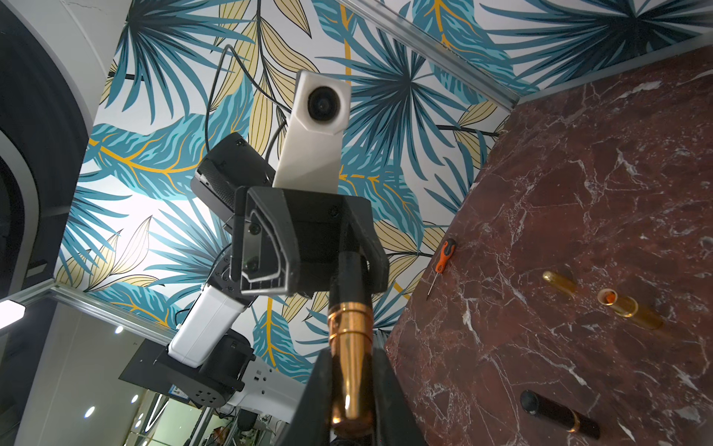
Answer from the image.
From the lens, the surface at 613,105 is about 38.8 centimeters away.
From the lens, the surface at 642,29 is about 36.5 centimeters away.
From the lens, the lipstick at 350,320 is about 9.9 centimeters away.
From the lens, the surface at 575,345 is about 30.4 centimeters away.
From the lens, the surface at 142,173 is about 67.0 centimeters away.
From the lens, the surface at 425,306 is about 63.0 centimeters away.
